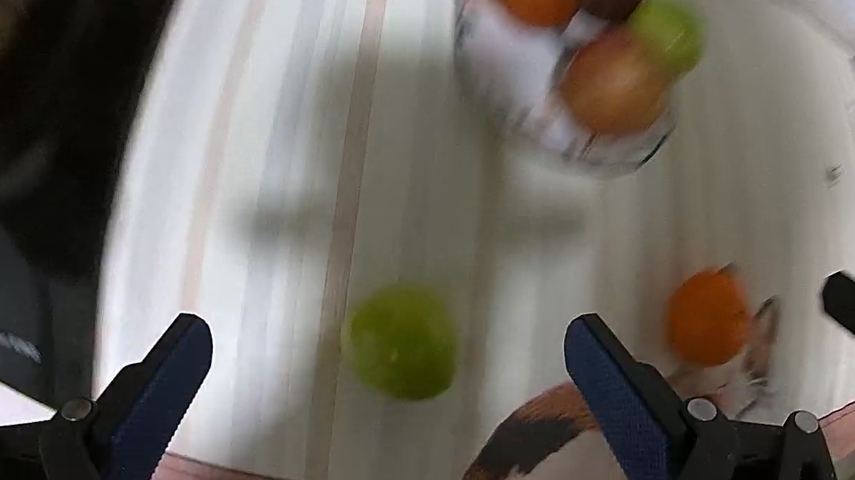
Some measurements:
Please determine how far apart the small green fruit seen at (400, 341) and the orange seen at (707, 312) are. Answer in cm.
About 18.6 centimeters.
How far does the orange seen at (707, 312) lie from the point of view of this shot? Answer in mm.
Depth: 200 millimeters.
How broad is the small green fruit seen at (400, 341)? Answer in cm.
5.5 centimeters, roughly.
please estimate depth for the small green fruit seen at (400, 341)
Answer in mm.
The camera is 189 millimeters from the small green fruit seen at (400, 341).
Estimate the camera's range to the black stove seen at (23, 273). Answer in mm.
The depth is 220 millimeters.
